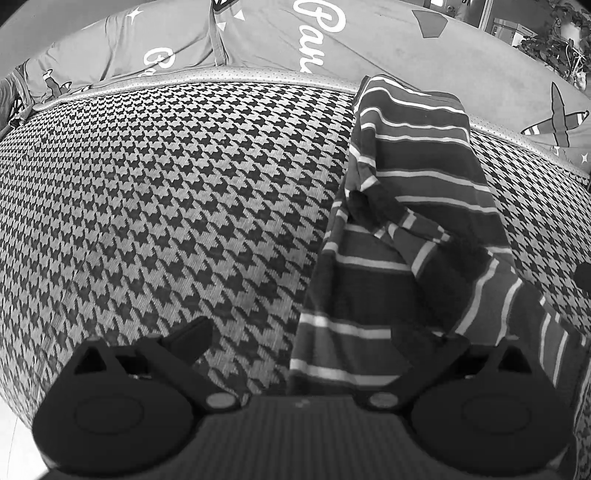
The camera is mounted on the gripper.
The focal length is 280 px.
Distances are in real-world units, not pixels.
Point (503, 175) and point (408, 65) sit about 21.9 cm from each other.
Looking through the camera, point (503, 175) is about 27.3 cm away.
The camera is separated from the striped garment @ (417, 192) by 22.2 cm.
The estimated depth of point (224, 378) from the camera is 14.8 cm.
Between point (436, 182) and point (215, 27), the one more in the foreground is point (436, 182).
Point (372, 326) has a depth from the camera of 16.4 cm.
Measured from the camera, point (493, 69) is 28.9 cm away.
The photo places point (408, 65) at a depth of 32.8 cm.
